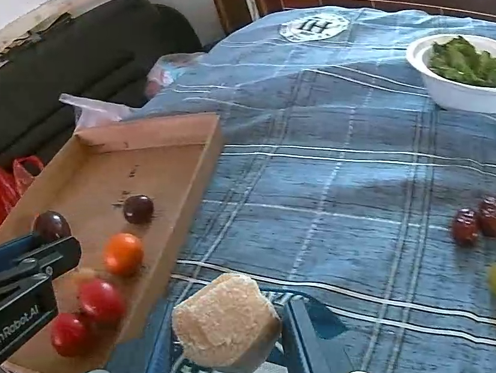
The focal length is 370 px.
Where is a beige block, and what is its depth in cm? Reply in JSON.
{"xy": [225, 320], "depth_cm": 10.7}
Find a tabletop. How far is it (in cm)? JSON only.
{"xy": [411, 181], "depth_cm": 27.3}
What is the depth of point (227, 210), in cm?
32.3
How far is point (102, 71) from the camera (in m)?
1.148
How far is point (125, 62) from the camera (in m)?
1.182
